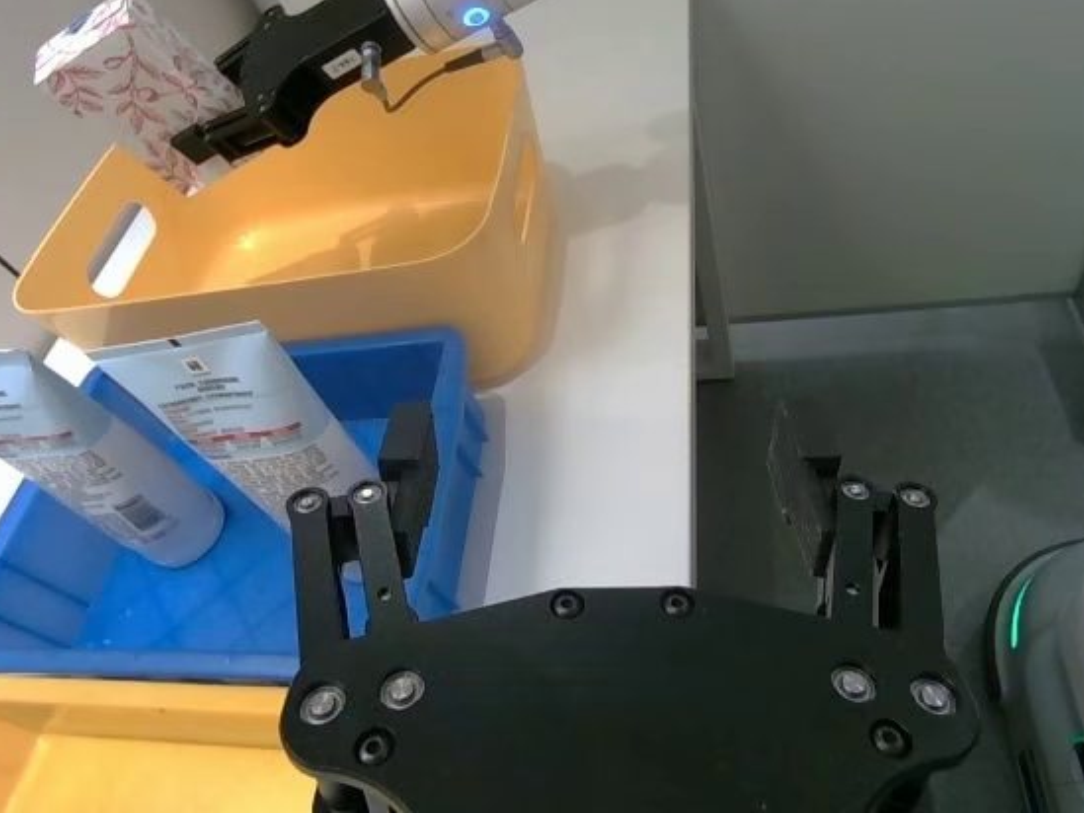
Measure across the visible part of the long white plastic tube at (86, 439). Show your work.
Physical span ~ 5.5 cm
Edges: (49, 492), (108, 410)
Span in the image = sqrt((108 - 49)**2 + (492 - 410)**2) = 101 px
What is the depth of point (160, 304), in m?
0.467
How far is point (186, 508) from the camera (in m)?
0.468
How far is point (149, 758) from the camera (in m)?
0.409
